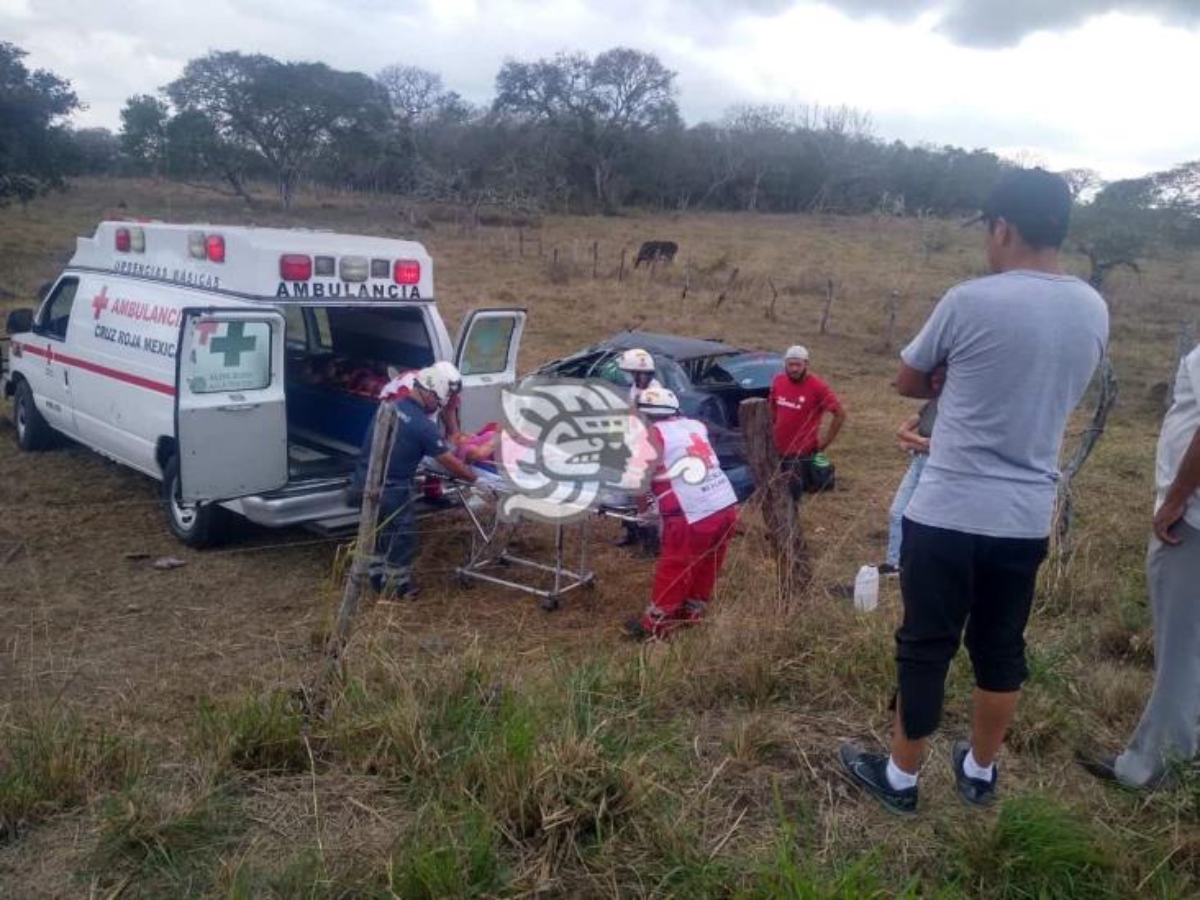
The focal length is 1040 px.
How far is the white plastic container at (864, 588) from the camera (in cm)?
495.7
